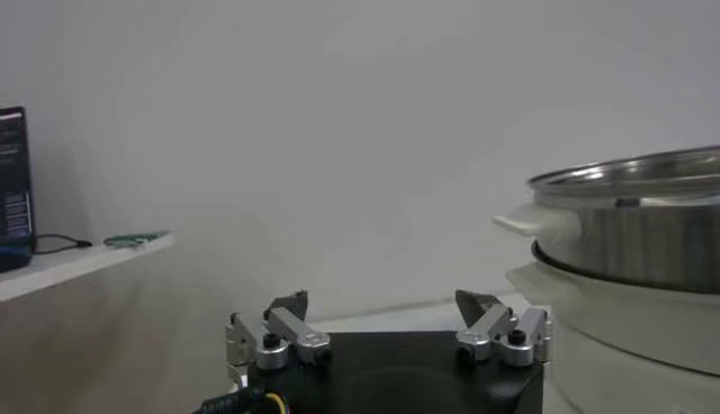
Check which of the steamer at (640, 237) and the surface at (341, 48) is farther from the camera.
The surface at (341, 48).
What is the distance between the surface at (300, 20) and the steamer at (640, 237), measured point to point?
59.7cm.
Is the surface at (488, 222) farther from the camera than the surface at (596, 289), or is it the other way around?
The surface at (488, 222).
For this image, determine the depth of the surface at (170, 242).
56.6cm.
